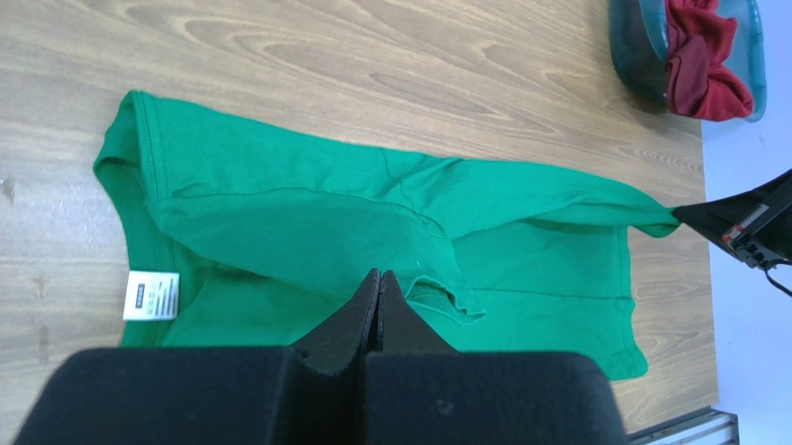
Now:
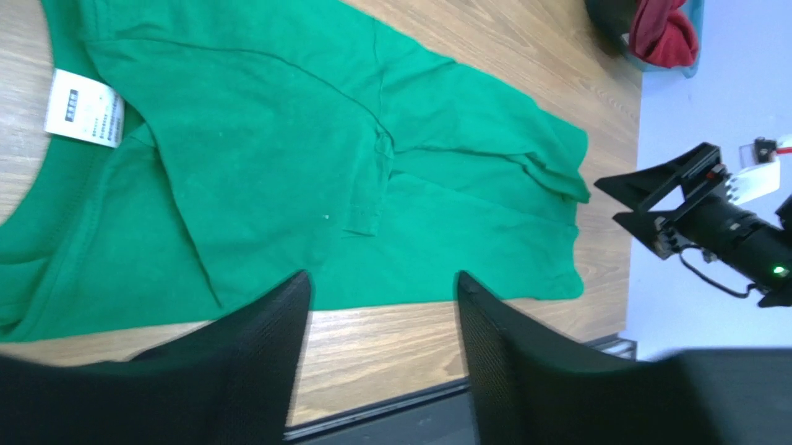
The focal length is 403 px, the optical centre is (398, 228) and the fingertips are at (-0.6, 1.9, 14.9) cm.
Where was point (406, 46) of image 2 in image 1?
[416, 160]
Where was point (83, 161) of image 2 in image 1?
[149, 332]
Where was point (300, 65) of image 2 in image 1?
[326, 189]
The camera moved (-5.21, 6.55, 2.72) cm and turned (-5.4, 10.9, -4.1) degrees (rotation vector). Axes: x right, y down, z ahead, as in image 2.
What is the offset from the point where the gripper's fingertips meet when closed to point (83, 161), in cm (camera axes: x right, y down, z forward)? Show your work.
Match in image 1: (149, 332)
Lens distortion: small
Without the rotation = (149, 332) rotated by (5.4, -10.9, 4.1) degrees = (27, 282)
Disparity in y = 282 - 161 = 121 px
Pixels from centre = 282 - 228 = 54 px
Depth = (focal length · move down - pixels from centre · move ahead) / disparity = (403 · 6.55 - 54 · 2.72) / 121 = (2639.65 - 146.88) / 121 = 2492.77 / 121 = 20.6 cm
Right of the camera ≈ -16.3 cm
Down from the camera ≈ -3.5 cm
Offset = (right, down, depth) - fingertips = (-16.3, -3.5, 20.6) - (-0.6, 1.9, 14.9) = (-15.7, -5.4, 5.7) cm
Would the fingertips close on that exact spot? no
